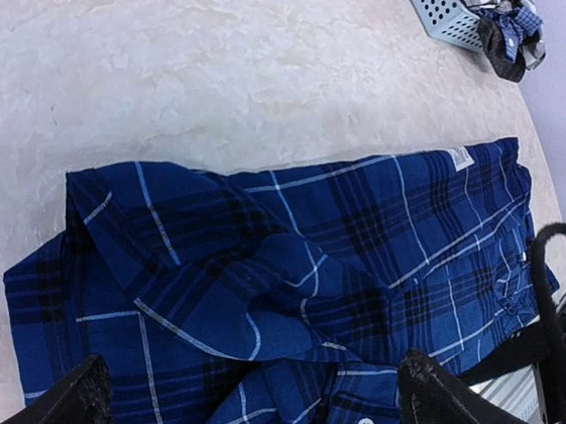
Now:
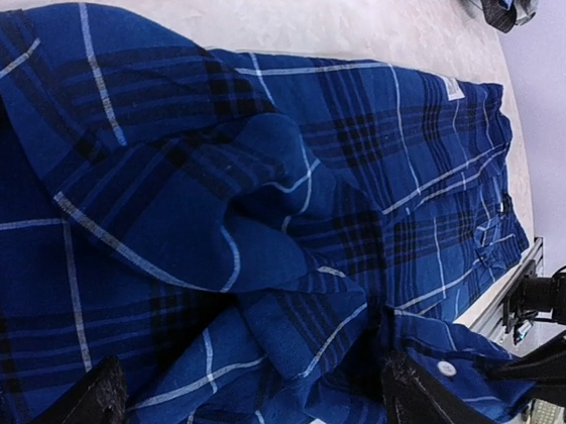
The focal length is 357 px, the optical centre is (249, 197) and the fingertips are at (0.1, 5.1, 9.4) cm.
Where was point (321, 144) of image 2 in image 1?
[332, 239]
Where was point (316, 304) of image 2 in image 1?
[319, 370]
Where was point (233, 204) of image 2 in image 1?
[254, 301]
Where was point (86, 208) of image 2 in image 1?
[156, 308]
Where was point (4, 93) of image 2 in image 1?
[92, 232]
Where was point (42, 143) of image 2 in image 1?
[123, 265]
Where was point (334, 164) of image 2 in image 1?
[343, 253]
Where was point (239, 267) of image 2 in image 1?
[260, 343]
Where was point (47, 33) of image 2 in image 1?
[116, 188]
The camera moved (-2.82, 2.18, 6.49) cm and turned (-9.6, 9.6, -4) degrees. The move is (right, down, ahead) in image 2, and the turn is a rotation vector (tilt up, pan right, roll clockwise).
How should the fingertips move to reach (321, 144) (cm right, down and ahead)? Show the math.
Match in image 1: (332, 239)
Lens distortion: small
Without the rotation = (332, 239) rotated by (9.6, -9.6, 4) degrees = (269, 182)
Disparity in x = 269 - 321 = -52 px
Pixels from centre = 269 - 249 = 20 px
Depth = (focal length · move right - pixels from centre · move ahead) / disparity = (357 · (-2.82) - 20 · 6.49) / (-52) = (-1006.74 - 129.8) / (-52) = -1136.54 / (-52) = 21.9 cm
Right of the camera = (x - centre x) · depth / focal length = (321 - 249) · 21.9 / 357 = 4.4 cm
Down from the camera = (y - centre y) · depth / focal length = (144 - 197) · 21.9 / 357 = -3.3 cm
From the fingertips = (right, down, depth) - fingertips = (4.4, -3.3, 21.9) - (0.1, 5.1, 9.4) = (4.3, -8.4, 12.5) cm
Between the fingers? no
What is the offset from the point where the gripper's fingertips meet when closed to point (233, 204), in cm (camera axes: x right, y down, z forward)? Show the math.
Match in image 1: (254, 301)
Lens distortion: small
Without the rotation = (254, 301) rotated by (9.6, -9.6, 4) degrees = (189, 237)
Disparity in x = 189 - 233 = -44 px
Pixels from centre = 189 - 249 = -60 px
Depth = (focal length · move right - pixels from centre · move ahead) / disparity = (357 · (-2.82) - (-60) · 6.49) / (-44) = (-1006.74 - (-389.4)) / (-44) = -617.34 / (-44) = 14.0 cm
Right of the camera = (x - centre x) · depth / focal length = (233 - 249) · 14.0 / 357 = -0.6 cm
Down from the camera = (y - centre y) · depth / focal length = (204 - 197) · 14.0 / 357 = 0.3 cm
From the fingertips = (right, down, depth) - fingertips = (-0.6, 0.3, 14.0) - (0.1, 5.1, 9.4) = (-0.7, -4.8, 4.6) cm
Between the fingers? no
